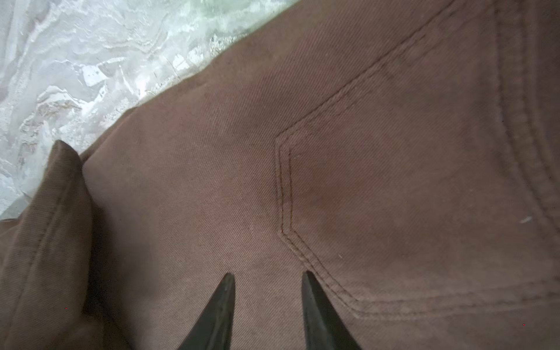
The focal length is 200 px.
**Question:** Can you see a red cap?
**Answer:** no

**Question:** Tell me if the pocket stitching near [284, 187] is beyond 67mm from the camera.
**Answer:** yes

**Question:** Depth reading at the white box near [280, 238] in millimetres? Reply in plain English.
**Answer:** I don't see the white box anywhere in the frame.

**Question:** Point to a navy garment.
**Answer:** This image doesn't seem to have a navy garment in it.

